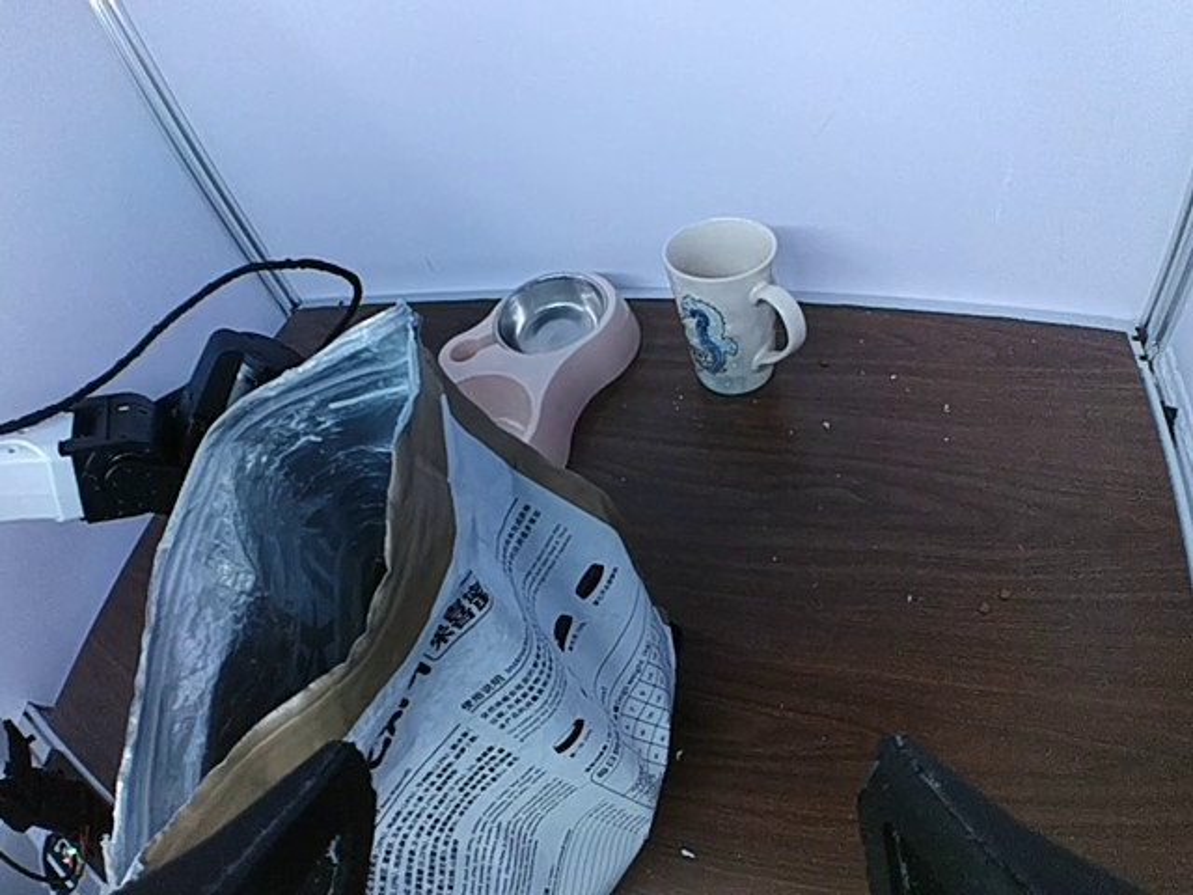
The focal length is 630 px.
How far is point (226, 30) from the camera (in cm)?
55.8
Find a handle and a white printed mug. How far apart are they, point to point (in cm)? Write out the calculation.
Handle: pixel (776, 297), depth ≈ 45.8 cm
White printed mug: pixel (718, 260), depth ≈ 52.6 cm
Offset across the image ≈ 5.7 cm
Depth offset = 52.6 - 45.8 = 6.8 cm
Straight-line distance = √(offset across the image² + depth offset²) = √(5.7² + 6.8²) = 8.9 cm
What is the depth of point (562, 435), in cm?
55.2
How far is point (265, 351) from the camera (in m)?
0.372
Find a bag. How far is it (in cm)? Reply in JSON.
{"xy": [494, 662], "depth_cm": 20.9}
